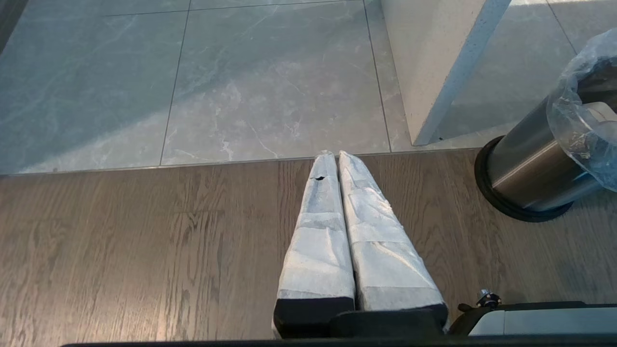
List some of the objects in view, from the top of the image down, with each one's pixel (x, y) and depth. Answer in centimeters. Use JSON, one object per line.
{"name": "clear plastic bag", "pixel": [591, 76], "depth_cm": 51.1}
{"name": "metal trash can", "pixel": [564, 151], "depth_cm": 52.9}

